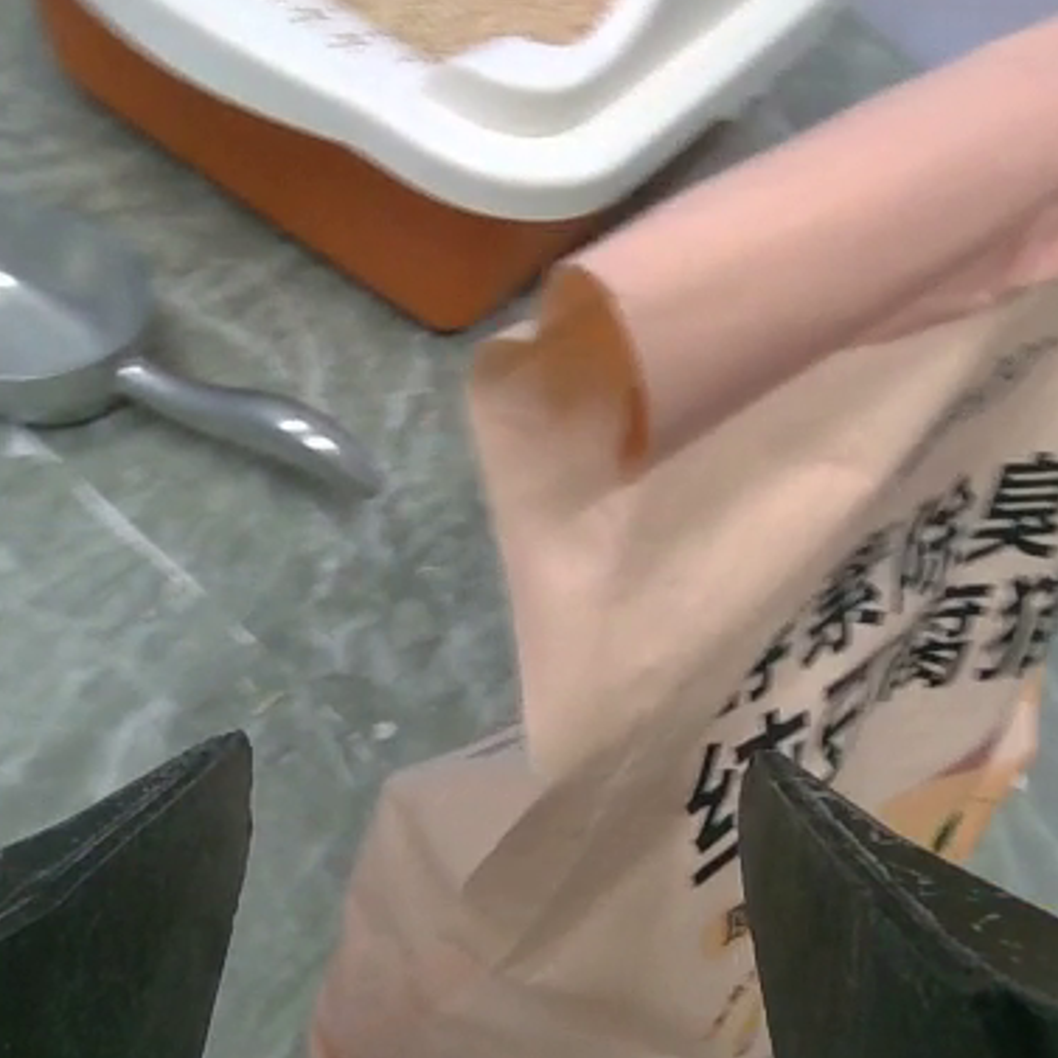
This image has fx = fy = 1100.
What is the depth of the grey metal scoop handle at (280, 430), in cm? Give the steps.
Actual size ~ 9.4 cm
Edges: (120, 367), (378, 469)
Apparent size = sqrt((378 - 120)**2 + (469 - 367)**2) = 277 px
Depth = focal length * actual size / apparent size = 1100 * 9.4 / 277 = 37.3 cm
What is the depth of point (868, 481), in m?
0.124
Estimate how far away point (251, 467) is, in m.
0.400
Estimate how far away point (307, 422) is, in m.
0.355
